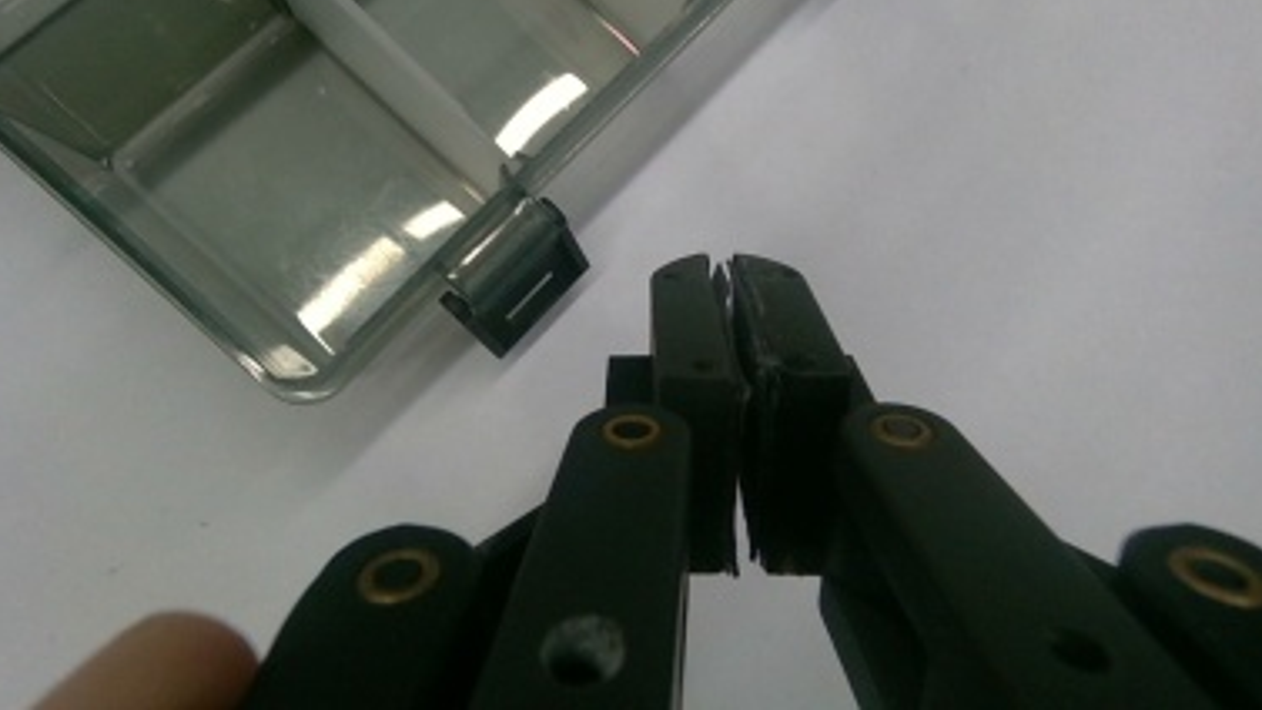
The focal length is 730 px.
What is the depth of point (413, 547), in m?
0.061
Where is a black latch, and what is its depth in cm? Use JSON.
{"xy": [513, 286], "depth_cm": 13.7}
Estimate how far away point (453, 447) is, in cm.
15.3
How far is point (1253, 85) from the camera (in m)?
0.203
